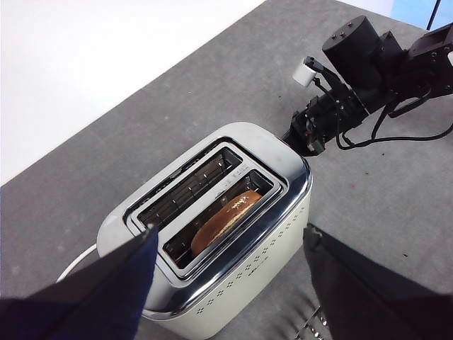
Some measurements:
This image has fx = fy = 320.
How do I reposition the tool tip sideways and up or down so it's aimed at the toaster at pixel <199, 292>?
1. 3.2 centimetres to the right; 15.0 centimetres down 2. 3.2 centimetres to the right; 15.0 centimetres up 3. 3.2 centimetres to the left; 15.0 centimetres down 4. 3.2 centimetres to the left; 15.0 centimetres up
3
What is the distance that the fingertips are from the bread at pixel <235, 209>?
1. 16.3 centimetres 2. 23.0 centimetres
2
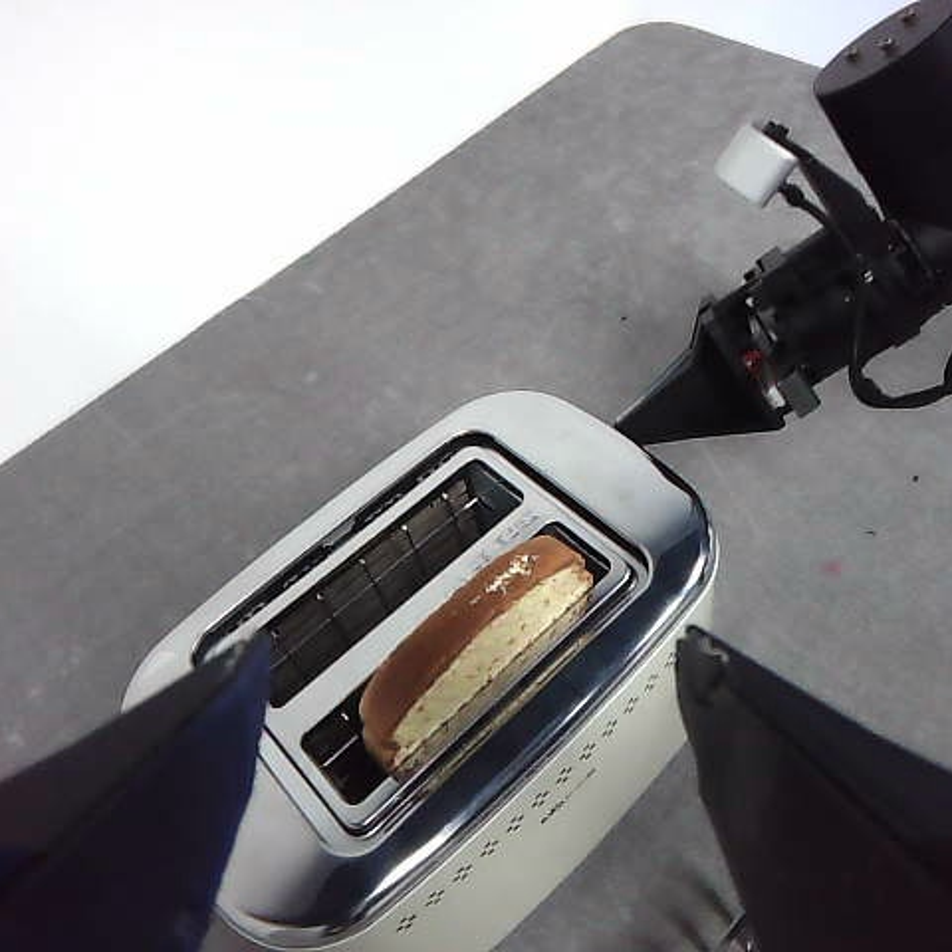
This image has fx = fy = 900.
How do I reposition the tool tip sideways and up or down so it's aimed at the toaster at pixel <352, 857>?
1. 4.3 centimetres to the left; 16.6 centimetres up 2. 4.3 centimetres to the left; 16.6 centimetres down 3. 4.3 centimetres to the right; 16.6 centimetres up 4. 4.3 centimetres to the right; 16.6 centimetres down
2
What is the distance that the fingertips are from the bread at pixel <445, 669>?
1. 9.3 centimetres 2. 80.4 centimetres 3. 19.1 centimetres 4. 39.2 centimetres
3
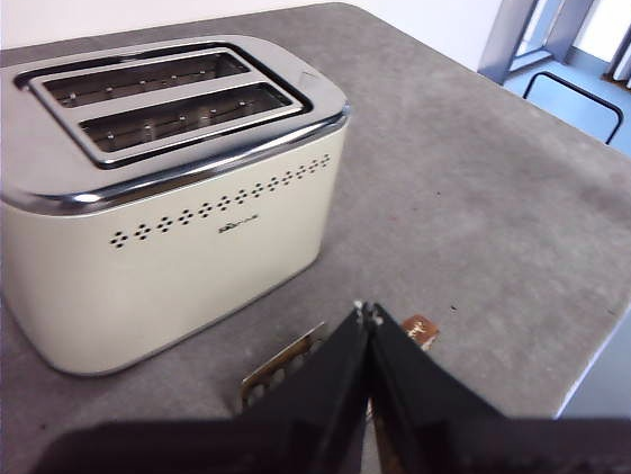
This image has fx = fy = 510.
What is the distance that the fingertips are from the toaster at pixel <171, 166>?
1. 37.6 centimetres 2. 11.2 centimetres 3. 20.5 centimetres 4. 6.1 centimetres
3
